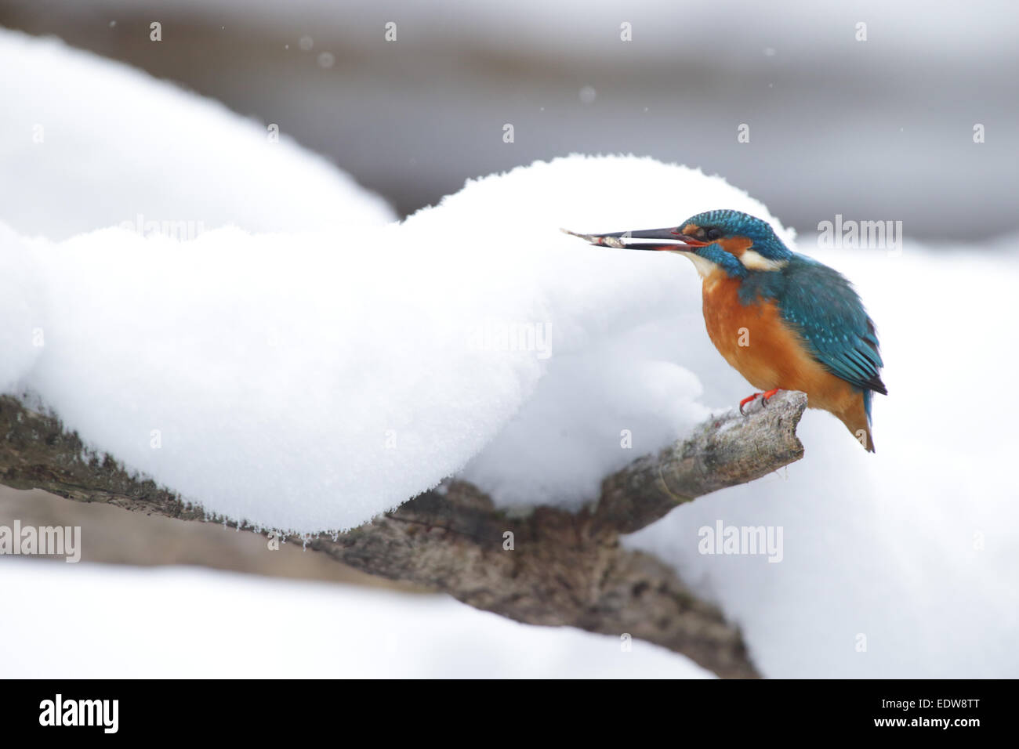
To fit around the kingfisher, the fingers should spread 5.3 cm.
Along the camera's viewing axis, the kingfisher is 41.5 cm out.
